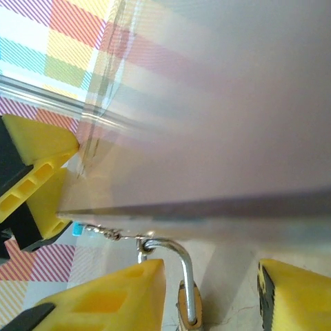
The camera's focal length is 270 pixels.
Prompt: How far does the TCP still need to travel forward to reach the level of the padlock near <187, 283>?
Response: 3.8 cm

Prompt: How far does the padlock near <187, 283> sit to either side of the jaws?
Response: 1.2 cm left

